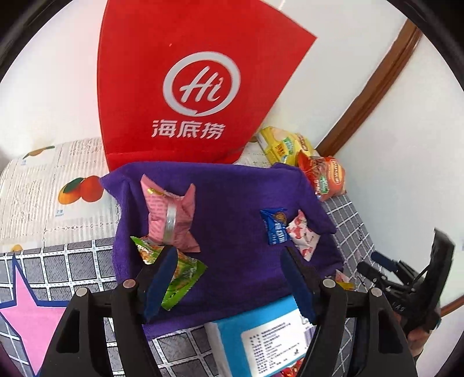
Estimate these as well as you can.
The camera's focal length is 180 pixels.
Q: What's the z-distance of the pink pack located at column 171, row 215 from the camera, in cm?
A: 17.0 cm
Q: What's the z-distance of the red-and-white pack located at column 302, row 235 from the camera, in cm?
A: 27.1 cm
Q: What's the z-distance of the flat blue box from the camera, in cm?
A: 13.7 cm
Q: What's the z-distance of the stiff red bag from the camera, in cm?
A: 15.4 cm
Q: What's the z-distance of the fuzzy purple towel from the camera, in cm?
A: 25.6 cm
